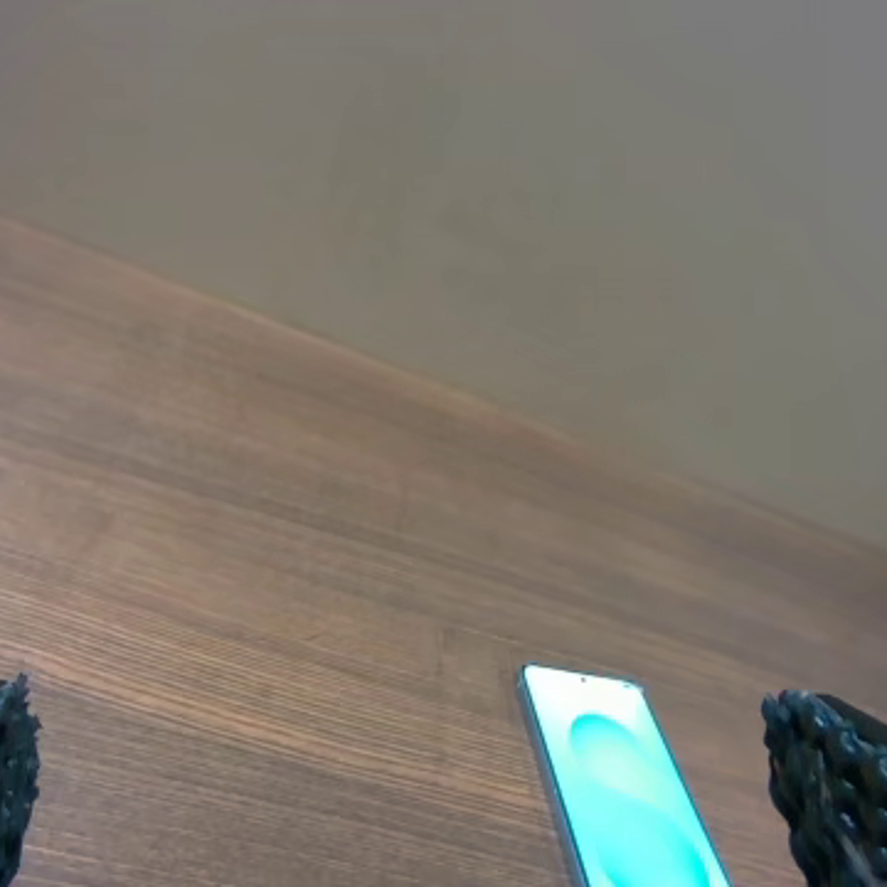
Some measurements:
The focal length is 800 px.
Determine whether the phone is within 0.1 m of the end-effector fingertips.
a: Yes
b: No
b: No
